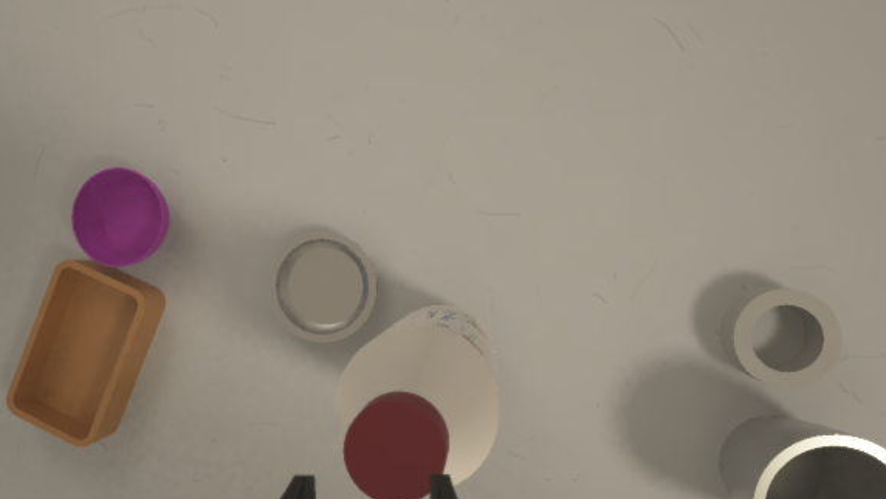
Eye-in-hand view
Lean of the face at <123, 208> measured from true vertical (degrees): 90°
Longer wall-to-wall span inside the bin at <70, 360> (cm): 8.7 cm
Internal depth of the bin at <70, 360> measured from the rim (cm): 1.8 cm
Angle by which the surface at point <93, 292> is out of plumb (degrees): 90°
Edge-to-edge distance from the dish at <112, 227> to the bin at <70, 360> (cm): 0.5 cm
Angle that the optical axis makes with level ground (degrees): 86°
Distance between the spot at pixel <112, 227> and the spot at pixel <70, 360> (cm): 8.3 cm
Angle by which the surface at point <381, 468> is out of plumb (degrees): 90°
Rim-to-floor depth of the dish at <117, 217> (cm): 1.8 cm
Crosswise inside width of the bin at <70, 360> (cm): 5.0 cm
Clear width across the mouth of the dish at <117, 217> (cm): 5.2 cm
